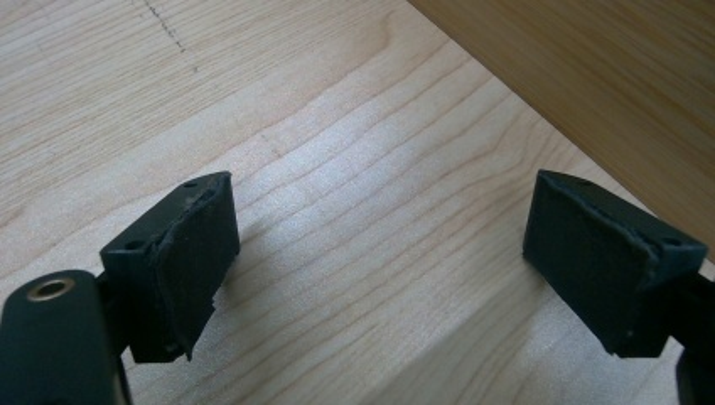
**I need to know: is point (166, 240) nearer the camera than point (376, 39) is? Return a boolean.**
True

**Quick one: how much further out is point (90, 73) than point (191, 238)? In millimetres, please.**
56

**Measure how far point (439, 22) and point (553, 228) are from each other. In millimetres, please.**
89

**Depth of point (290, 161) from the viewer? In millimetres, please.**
111

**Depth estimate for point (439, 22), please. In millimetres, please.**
134

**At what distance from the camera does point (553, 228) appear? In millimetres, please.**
82

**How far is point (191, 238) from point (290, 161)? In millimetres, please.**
48

